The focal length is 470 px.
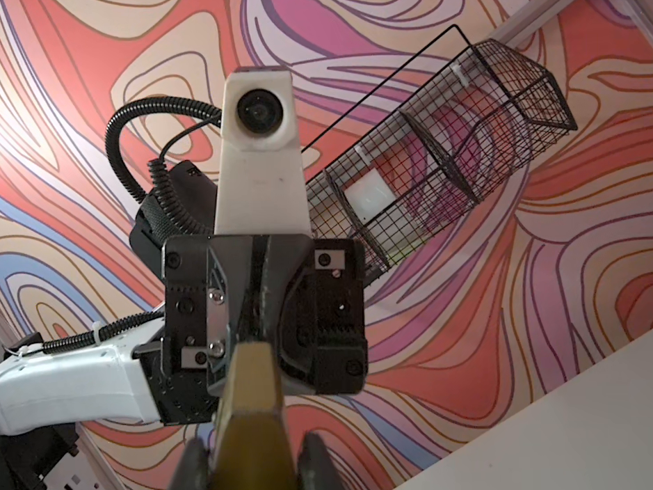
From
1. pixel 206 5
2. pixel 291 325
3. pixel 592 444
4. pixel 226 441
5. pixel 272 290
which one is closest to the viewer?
pixel 226 441

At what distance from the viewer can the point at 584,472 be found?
0.55 meters

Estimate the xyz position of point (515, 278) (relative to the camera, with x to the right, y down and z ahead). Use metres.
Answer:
(0.254, 0.039, 0.716)

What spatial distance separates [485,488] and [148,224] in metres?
0.51

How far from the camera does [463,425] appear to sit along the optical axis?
76.0cm

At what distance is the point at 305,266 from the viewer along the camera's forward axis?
20.4 centimetres

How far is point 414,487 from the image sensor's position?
68.3 cm

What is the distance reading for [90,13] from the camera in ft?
2.09

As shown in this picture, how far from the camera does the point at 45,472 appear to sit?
16.12 inches

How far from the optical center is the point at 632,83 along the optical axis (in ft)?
2.17

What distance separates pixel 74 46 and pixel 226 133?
60.4 cm

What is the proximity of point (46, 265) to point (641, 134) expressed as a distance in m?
0.89

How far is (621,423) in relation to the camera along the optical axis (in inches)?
22.62

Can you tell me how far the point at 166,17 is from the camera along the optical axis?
2.095 feet

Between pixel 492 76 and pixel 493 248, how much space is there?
0.725 feet

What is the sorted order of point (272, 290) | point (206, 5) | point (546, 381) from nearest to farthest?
1. point (272, 290)
2. point (206, 5)
3. point (546, 381)

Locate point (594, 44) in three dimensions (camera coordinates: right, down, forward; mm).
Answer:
(338, -246, 651)

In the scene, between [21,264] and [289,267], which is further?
[21,264]

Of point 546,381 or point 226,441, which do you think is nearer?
point 226,441

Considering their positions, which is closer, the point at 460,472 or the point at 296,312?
the point at 296,312

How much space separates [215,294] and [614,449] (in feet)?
1.67

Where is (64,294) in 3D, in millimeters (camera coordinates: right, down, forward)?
(-441, 79, 732)

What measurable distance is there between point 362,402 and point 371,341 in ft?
0.31
